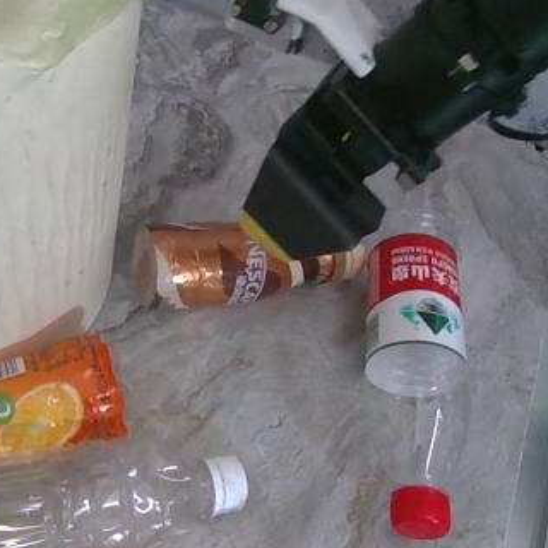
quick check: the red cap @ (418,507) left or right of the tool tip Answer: right
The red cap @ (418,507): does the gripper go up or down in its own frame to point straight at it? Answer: down
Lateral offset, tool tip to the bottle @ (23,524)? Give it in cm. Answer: left: 9.9
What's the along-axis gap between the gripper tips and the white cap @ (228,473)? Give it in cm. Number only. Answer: 20.2
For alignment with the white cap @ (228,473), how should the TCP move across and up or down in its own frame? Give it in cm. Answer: left: 0.5 / down: 20.1
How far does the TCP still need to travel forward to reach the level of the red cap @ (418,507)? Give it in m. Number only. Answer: 0.190
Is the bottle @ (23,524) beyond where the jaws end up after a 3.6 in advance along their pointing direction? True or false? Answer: True.
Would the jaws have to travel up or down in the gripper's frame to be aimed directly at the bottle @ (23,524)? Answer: down
